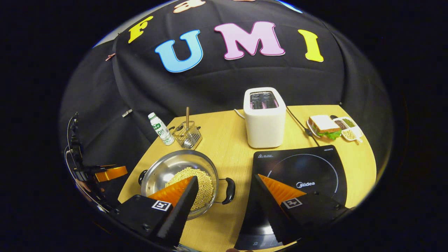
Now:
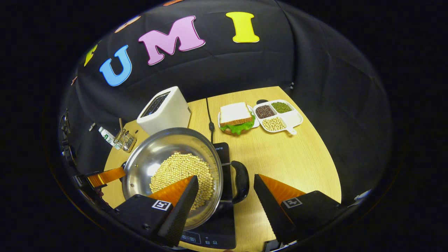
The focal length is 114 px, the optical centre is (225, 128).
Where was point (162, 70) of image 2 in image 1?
[239, 68]
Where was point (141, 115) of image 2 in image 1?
[250, 107]
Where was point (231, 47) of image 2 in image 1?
[303, 62]
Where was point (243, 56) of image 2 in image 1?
[312, 73]
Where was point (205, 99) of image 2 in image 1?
hidden
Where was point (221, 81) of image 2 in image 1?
[293, 93]
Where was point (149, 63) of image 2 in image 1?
[226, 57]
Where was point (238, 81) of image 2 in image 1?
[305, 95]
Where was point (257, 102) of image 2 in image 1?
[330, 116]
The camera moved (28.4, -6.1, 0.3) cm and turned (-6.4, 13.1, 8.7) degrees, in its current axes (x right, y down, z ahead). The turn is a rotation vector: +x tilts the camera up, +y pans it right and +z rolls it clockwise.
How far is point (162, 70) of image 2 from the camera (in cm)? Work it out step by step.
Same point in image 1: (239, 68)
Lens distortion: too large to triangulate
Estimated depth ≈ 55.3 cm
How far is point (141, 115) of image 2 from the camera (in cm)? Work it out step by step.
Same point in image 1: (250, 107)
Lens distortion: too large to triangulate
Estimated depth ≈ 32.1 cm
